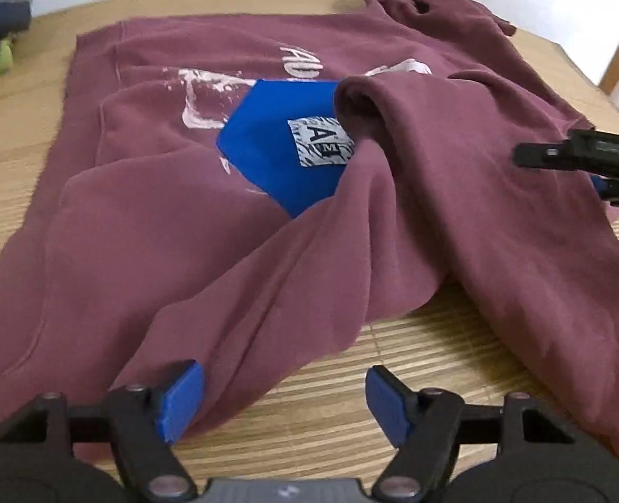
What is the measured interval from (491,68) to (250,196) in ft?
1.432

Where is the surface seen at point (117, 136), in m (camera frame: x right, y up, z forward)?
(-0.169, 0.103, 0.307)

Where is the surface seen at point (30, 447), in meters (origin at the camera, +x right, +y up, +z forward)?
(-0.054, -0.038, 0.055)

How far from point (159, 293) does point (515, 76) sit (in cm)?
53.5

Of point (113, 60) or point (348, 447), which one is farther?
point (113, 60)

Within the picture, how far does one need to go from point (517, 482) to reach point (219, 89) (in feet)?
1.233

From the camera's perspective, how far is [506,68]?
0.473 meters

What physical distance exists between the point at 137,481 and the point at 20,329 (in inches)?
8.59

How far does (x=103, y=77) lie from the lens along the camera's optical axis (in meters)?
0.370

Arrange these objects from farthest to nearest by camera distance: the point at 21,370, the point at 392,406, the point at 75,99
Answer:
the point at 75,99 → the point at 21,370 → the point at 392,406

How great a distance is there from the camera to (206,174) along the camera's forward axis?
0.279m

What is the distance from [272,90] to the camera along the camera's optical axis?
1.189 feet

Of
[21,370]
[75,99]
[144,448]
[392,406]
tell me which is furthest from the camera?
[75,99]

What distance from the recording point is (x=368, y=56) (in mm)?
442

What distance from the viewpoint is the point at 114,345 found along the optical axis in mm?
212

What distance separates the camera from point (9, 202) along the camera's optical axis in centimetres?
27.5

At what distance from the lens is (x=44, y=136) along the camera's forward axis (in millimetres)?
326

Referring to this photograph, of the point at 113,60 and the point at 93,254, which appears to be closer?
the point at 93,254

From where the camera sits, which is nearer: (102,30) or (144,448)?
(144,448)

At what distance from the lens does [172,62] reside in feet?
1.285

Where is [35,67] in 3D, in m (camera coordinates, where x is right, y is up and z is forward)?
(-0.379, 0.261, 0.402)

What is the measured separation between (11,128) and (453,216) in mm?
450

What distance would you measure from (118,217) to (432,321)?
23.1cm
